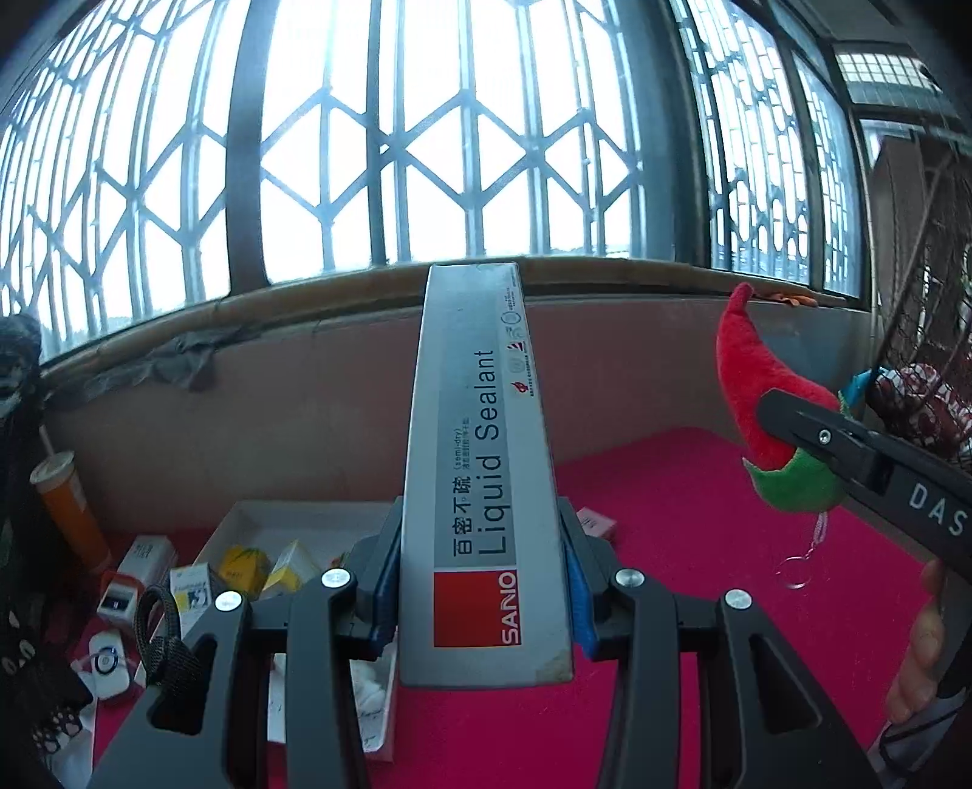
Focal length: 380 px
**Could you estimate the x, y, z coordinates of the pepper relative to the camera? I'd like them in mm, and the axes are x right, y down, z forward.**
(119, -19, 136)

